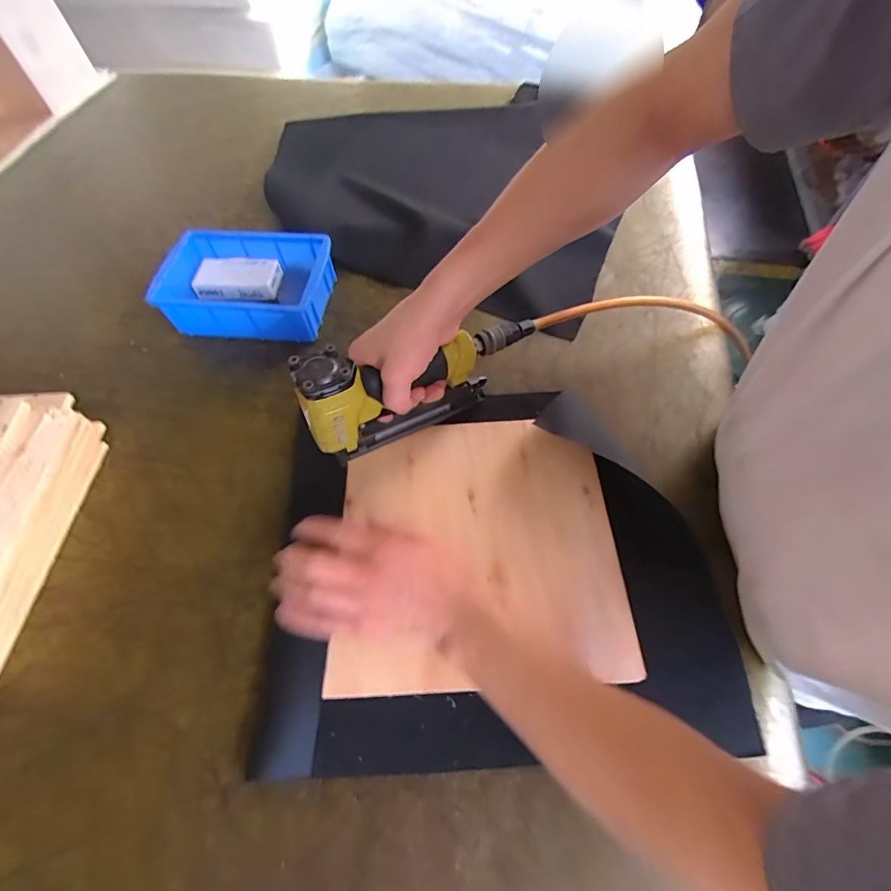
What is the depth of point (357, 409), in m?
0.414
